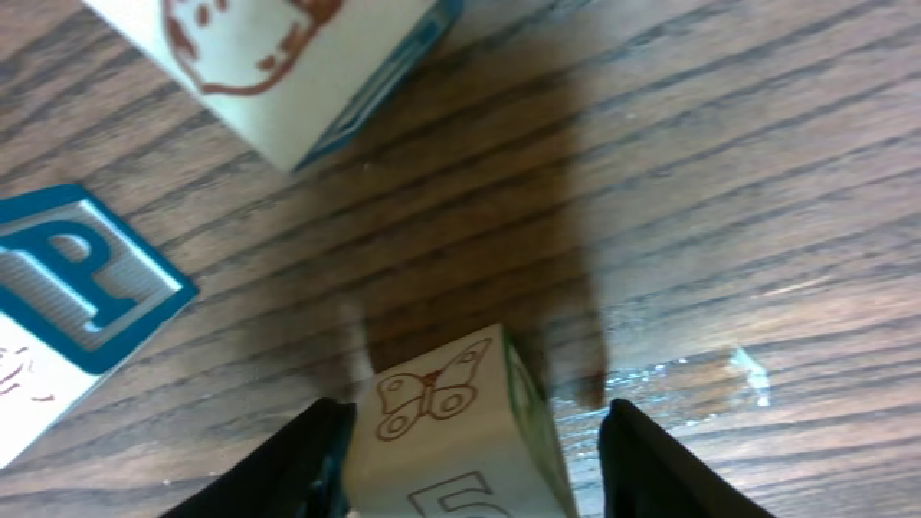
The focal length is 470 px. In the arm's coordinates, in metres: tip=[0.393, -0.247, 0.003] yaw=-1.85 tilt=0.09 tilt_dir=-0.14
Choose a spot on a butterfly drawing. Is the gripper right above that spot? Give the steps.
Butterfly drawing: at (436, 394)
Where the gripper would land: (457, 425)
Error right in the picture ≈ -0.004 m
Error up in the picture ≈ 0.012 m
Picture right, in the arm's axes = (cos(yaw), sin(yaw)) = (cos(-1.85), sin(-1.85)) = (-0.276, -0.961)
Picture up, in the arm's axes = (-sin(yaw), cos(yaw)) = (0.961, -0.276)
Move = error right × picture right + error up × picture up = -0.004 × (-0.276, -0.961) + 0.012 × (0.961, -0.276) = (0.013, 0.001) m
Goal = tip + move = (0.393, -0.247) + (0.013, 0.001) = (0.406, -0.246) m
Length of the move = √(0.013² + 0.001²) = 0.013 m
Lined up (within 0.02 m)? 0.013 < 0.02, so yes
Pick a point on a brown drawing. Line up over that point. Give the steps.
Brown drawing: at (20, 359)
Where the gripper would land: (457, 425)
Error right in the picture ≈ -0.060 m
Error up in the picture ≈ 0.029 m
Picture right, in the arm's axes = (cos(yaw), sin(yaw)) = (cos(-1.85), sin(-1.85)) = (-0.276, -0.961)
Picture up, in the arm's axes = (-sin(yaw), cos(yaw)) = (0.961, -0.276)
Move = error right × picture right + error up × picture up = -0.060 × (-0.276, -0.961) + 0.029 × (0.961, -0.276) = (0.044, 0.050) m
Goal = tip + move = (0.393, -0.247) + (0.044, 0.050) = (0.437, -0.197) m
Length of the move = √(0.044² + 0.050²) = 0.067 m
Lined up before moving (within 0.02 m)? 0.067 ≥ 0.02, so no
